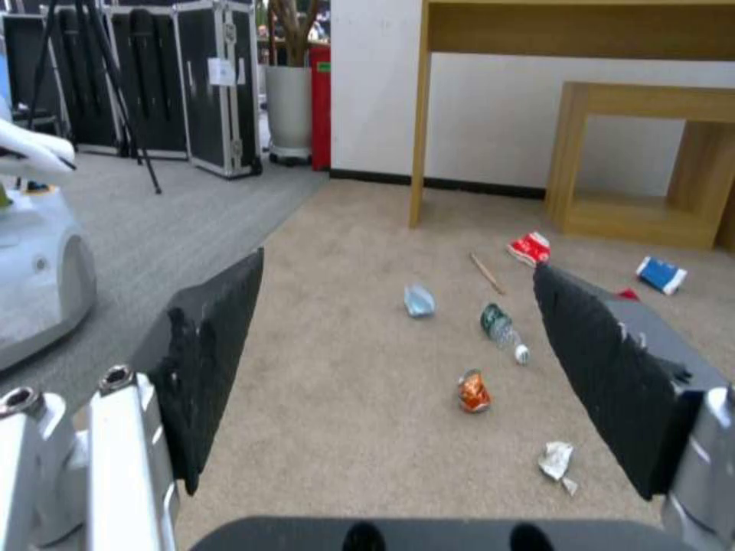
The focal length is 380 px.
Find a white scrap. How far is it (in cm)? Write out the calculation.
Position in the image: (557, 452)
Edge pixels: (547, 474), (563, 442)
Span in pixels = √((563 - 547)² + (474 - 442)²) = 36 px
Physical span ≈ 6.8 cm
Depth = focal length × physical span / span in pixels = 380 × 6.8 / 36 = 71.8 cm
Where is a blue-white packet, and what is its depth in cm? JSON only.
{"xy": [664, 276], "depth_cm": 124.2}
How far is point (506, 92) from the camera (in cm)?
200.9
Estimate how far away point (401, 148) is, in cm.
218.3
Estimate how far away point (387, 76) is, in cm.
210.8
